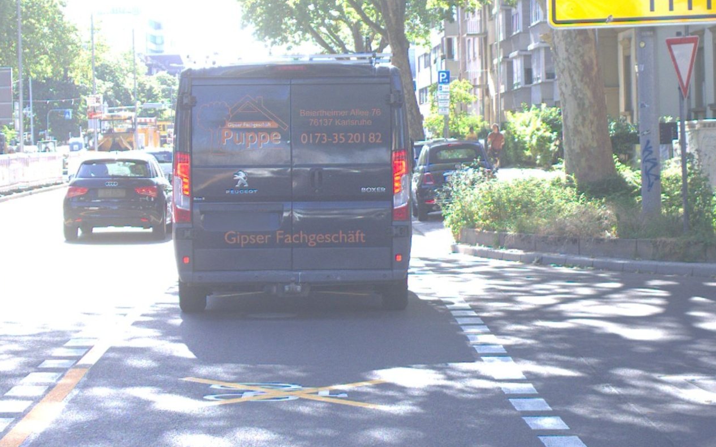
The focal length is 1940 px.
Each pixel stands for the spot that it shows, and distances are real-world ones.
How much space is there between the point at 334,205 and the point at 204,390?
4089 millimetres

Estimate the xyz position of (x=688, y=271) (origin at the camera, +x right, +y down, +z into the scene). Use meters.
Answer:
(3.75, 0.54, 22.06)

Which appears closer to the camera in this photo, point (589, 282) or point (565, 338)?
point (565, 338)

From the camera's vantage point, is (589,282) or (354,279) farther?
(589,282)

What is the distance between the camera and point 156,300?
59.9ft

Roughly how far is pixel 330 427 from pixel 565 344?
4.21 meters

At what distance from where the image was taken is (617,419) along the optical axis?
428 inches

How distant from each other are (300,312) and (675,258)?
7151mm

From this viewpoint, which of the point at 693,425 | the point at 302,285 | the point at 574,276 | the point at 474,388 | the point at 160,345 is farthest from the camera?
the point at 574,276

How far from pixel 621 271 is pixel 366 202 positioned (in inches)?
298

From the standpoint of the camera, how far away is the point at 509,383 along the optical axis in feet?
39.9

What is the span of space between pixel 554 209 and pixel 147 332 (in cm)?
1244

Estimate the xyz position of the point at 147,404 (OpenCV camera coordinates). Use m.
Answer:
(-1.23, 1.06, 11.36)

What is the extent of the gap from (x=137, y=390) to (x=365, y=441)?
7.58 ft

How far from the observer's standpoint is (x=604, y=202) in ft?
89.1

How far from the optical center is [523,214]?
89.3 ft

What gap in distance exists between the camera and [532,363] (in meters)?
13.2

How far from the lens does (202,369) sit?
12.8 m

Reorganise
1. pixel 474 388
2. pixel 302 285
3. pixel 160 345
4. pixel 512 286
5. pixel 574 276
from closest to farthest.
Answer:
pixel 474 388, pixel 160 345, pixel 302 285, pixel 512 286, pixel 574 276

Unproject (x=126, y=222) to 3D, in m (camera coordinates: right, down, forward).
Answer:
(-3.72, -0.01, 30.98)

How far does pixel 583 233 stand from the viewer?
2414cm

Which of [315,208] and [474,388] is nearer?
[474,388]

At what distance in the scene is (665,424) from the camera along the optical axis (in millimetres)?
10636
